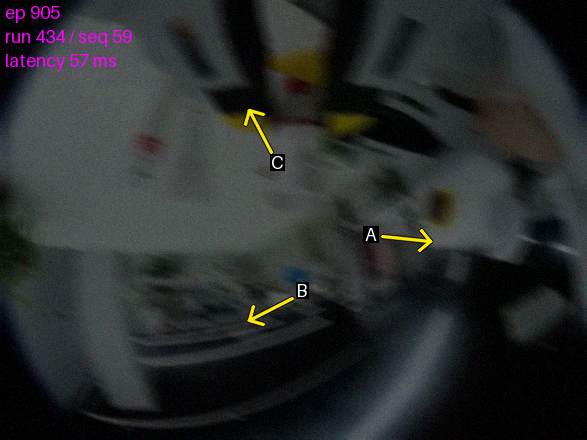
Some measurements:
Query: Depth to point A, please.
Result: Looks like 111 millimetres.
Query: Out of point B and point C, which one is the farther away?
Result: Point B, I'd say.
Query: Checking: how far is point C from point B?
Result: 5081 millimetres
